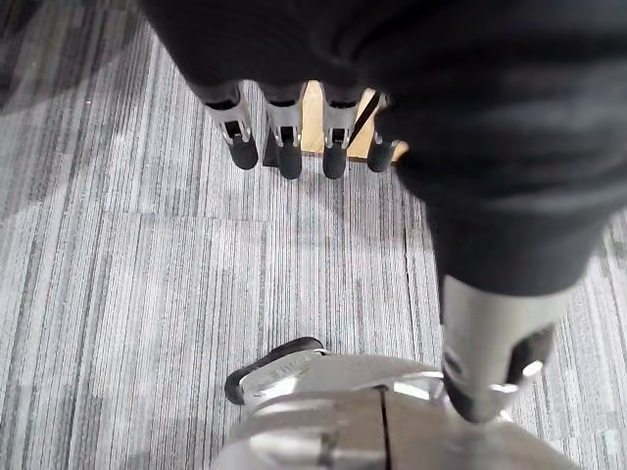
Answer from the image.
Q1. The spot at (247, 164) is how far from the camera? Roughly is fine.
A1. 18 cm

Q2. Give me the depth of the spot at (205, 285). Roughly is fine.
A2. 56 cm

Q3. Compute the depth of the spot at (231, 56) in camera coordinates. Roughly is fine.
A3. 8 cm

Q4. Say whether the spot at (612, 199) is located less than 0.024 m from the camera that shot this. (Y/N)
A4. N

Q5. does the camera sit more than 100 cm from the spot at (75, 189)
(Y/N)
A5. N

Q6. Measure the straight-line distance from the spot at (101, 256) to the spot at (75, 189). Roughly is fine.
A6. 13 cm

